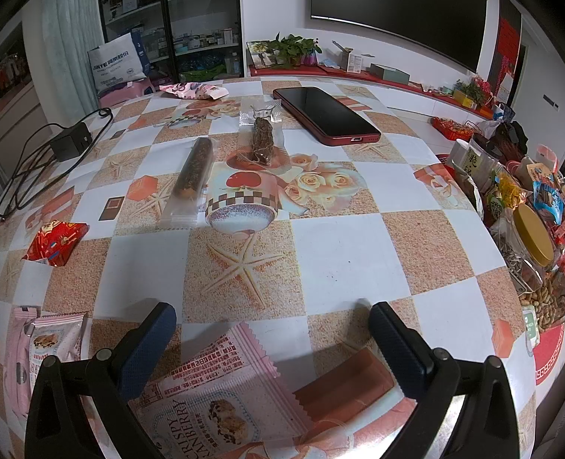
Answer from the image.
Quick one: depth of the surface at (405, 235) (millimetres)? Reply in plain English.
The surface at (405, 235) sits about 145 millimetres away.
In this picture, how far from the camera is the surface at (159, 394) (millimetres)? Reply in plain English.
I'd say 68 millimetres.
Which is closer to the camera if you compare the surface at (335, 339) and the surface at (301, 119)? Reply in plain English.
The surface at (335, 339), I think.
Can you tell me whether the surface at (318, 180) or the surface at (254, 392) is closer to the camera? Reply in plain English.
Pretty sure it's the surface at (254, 392).
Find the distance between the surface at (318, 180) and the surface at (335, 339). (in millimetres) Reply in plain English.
Around 118 millimetres.
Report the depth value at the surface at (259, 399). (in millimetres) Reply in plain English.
Roughly 72 millimetres.
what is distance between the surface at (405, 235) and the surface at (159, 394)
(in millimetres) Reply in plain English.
About 172 millimetres.
